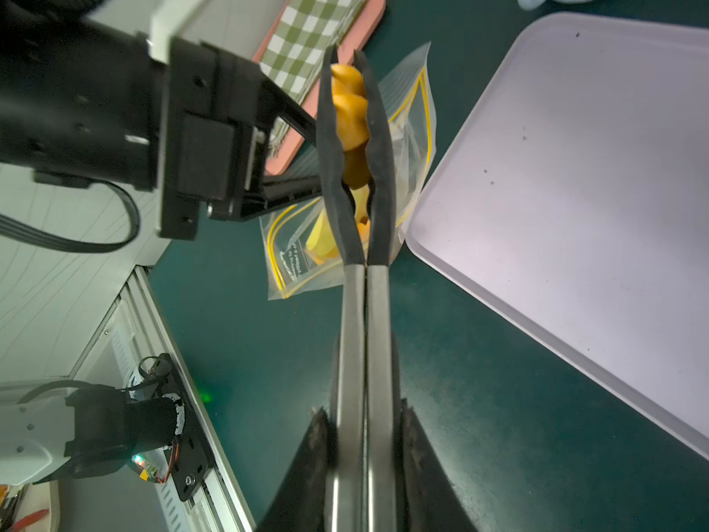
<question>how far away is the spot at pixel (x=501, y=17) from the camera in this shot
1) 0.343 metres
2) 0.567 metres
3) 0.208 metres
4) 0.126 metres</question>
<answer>1) 0.343 metres</answer>
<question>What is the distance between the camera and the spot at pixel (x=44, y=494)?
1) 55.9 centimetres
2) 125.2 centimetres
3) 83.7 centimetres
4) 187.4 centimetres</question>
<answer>1) 55.9 centimetres</answer>
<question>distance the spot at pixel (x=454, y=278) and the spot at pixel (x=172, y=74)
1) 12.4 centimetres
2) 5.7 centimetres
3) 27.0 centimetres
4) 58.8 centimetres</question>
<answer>3) 27.0 centimetres</answer>
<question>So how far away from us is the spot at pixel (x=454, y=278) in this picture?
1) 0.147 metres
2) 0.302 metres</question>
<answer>2) 0.302 metres</answer>
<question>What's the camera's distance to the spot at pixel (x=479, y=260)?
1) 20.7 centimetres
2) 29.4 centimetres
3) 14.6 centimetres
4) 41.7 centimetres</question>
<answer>2) 29.4 centimetres</answer>
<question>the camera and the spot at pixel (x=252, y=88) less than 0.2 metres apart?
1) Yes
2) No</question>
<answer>1) Yes</answer>
